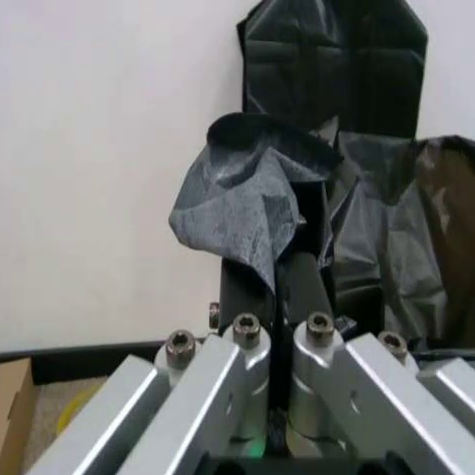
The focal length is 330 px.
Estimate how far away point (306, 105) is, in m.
0.552
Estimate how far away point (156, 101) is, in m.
0.547
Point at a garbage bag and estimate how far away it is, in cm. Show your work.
Location: (326, 59)
Opposite edges: (244, 68), (423, 68)
Size in the image = 423 - 244 = 179 px
Physical size ≈ 30.0 cm
Depth = focal length · physical size / size in the image = 330 · 30.0 / 179 = 55.3 cm
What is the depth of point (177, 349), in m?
0.087
